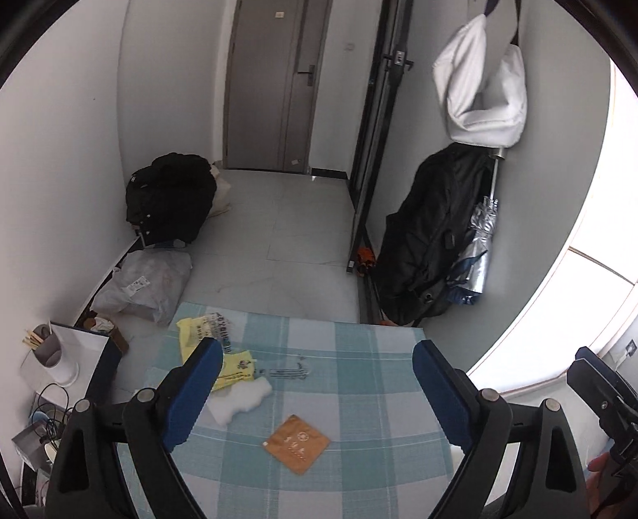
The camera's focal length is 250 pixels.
1. Which is closer: the surface at column 277, row 202, the surface at column 463, row 123? Answer in a sentence.
In this photo, of the surface at column 277, row 202 and the surface at column 463, row 123, the one closer to the camera is the surface at column 463, row 123.
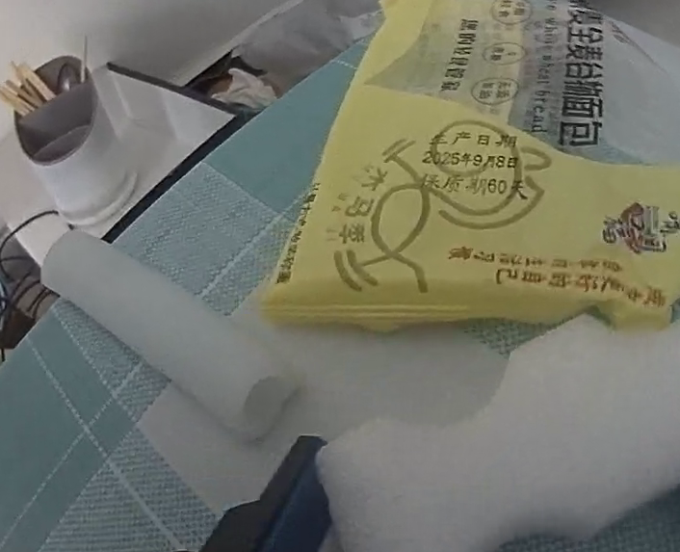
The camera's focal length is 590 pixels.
2. Which is closer: the surface at column 57, row 102, the surface at column 356, row 472? Answer in a sentence.
In this photo, of the surface at column 57, row 102 and the surface at column 356, row 472, the one closer to the camera is the surface at column 356, row 472.
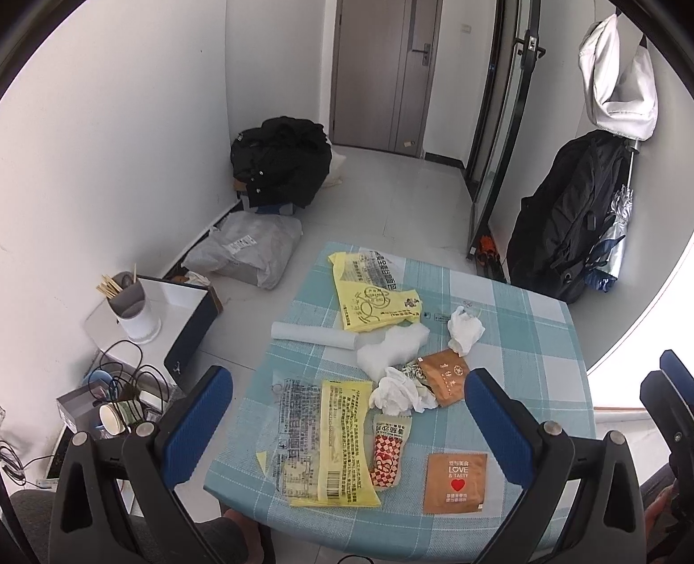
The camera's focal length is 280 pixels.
3. Which is closer: the surface at column 414, row 135, the surface at column 191, row 303? Answer in a sentence.
In this photo, of the surface at column 414, row 135 and the surface at column 191, row 303, the one closer to the camera is the surface at column 191, row 303.
